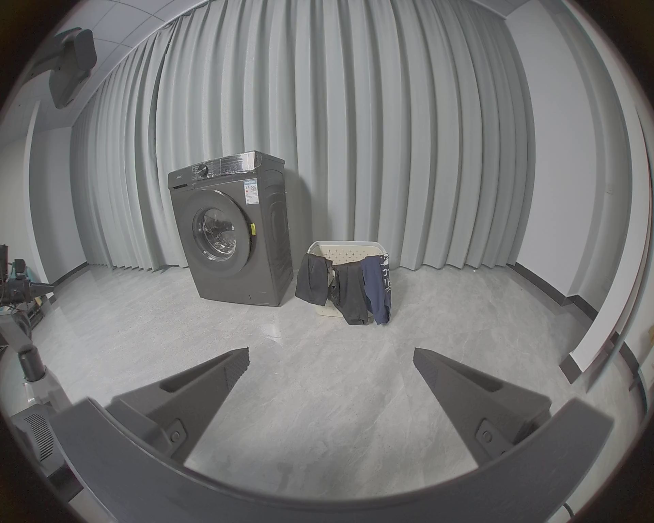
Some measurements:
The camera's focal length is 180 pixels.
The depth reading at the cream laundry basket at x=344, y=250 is 1.014 m.
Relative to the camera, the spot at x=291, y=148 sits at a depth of 1.088 m.
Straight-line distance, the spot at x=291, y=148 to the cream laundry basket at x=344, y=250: 0.797 m.
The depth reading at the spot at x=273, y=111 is 0.981 m.
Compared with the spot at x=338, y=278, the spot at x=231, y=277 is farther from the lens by 0.154 m.
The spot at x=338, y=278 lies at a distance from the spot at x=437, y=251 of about 1.023 m.
